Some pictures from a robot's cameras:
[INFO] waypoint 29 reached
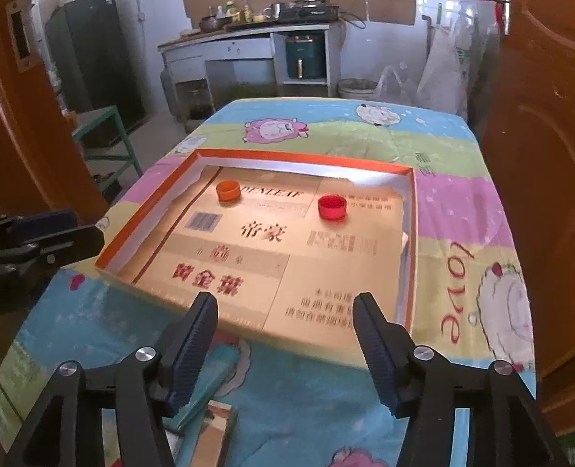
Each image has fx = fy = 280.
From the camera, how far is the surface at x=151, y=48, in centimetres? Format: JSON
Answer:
{"estimate_cm": 207.2}
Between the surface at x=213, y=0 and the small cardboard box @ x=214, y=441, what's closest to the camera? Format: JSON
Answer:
{"estimate": "small cardboard box @ x=214, y=441"}
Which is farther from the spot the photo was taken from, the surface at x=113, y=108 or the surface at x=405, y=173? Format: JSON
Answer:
{"estimate": "surface at x=113, y=108"}
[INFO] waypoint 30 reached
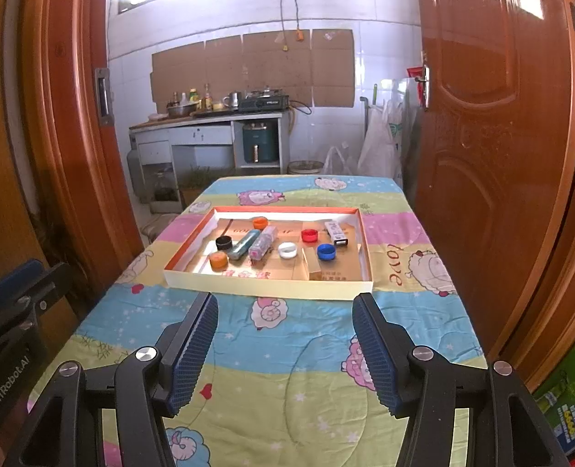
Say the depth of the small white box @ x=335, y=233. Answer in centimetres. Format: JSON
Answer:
{"estimate_cm": 49.1}
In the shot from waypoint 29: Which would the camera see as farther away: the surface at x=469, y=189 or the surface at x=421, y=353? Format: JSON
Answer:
{"estimate": "surface at x=469, y=189"}
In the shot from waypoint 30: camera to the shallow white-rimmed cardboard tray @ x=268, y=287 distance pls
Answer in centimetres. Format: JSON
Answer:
{"estimate_cm": 37.3}
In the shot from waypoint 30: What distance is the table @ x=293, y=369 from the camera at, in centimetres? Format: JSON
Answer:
{"estimate_cm": 28.0}
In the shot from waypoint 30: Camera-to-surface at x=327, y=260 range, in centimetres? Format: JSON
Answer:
{"estimate_cm": 44.4}
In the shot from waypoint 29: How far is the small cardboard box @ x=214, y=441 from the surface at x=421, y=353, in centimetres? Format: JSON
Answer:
{"estimate_cm": 15.5}
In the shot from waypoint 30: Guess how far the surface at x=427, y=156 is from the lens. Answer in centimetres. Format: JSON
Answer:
{"estimate_cm": 104.4}
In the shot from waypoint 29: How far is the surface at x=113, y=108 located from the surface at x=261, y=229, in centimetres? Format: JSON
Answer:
{"estimate_cm": 153.5}
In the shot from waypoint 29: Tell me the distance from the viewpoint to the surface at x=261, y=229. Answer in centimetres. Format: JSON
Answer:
{"estimate_cm": 29.6}
